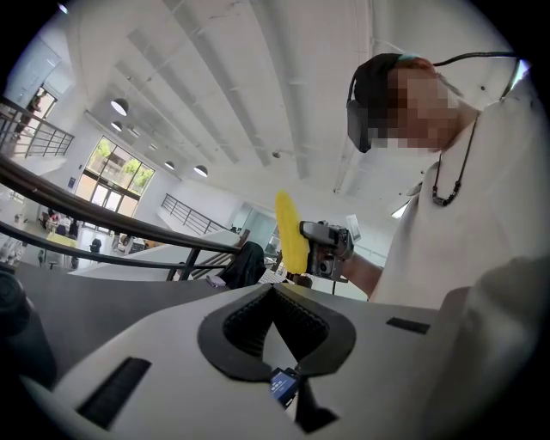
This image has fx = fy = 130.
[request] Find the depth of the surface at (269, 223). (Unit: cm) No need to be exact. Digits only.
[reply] 469
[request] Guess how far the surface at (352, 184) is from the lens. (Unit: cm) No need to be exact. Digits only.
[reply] 237
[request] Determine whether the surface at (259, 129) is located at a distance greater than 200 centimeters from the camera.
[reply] yes
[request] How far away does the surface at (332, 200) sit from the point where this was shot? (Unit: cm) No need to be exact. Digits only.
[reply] 305
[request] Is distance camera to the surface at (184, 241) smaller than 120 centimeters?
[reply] yes
